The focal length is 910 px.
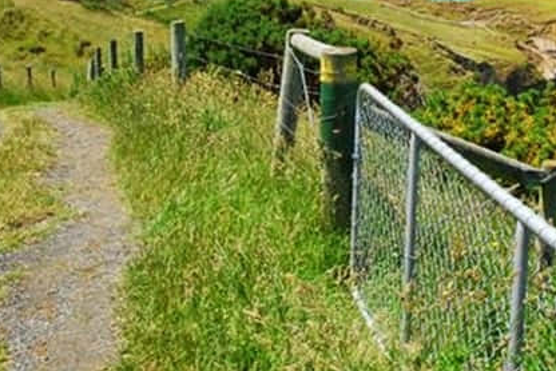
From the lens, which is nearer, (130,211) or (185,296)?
(185,296)

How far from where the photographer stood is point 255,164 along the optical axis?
7447 mm

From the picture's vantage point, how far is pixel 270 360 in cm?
478

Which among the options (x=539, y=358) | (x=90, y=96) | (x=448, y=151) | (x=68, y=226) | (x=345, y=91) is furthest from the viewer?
(x=90, y=96)

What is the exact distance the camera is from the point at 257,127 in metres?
9.05

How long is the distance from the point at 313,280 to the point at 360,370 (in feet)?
5.26

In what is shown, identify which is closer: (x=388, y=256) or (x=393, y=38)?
(x=388, y=256)

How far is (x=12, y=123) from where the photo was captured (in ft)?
49.6

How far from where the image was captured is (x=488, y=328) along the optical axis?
3930 mm

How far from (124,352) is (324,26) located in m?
16.3

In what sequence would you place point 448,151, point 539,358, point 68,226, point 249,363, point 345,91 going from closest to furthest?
point 539,358
point 448,151
point 249,363
point 345,91
point 68,226

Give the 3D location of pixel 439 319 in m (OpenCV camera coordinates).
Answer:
(0.80, 0.66, 4.51)

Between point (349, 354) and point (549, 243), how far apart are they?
1542mm

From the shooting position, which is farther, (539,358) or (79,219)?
(79,219)

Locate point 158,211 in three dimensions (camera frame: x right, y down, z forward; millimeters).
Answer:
(-946, 196, 7566)

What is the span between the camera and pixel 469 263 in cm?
422

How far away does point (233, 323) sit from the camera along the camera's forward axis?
5.04 meters

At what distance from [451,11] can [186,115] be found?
52628mm

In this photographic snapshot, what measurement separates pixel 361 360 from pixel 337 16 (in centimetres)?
4041

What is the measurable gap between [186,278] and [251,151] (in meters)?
2.48

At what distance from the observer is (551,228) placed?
3.05 meters

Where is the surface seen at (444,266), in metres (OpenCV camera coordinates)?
(0.83, 0.40, 4.54)

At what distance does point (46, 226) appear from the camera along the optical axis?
8.13m
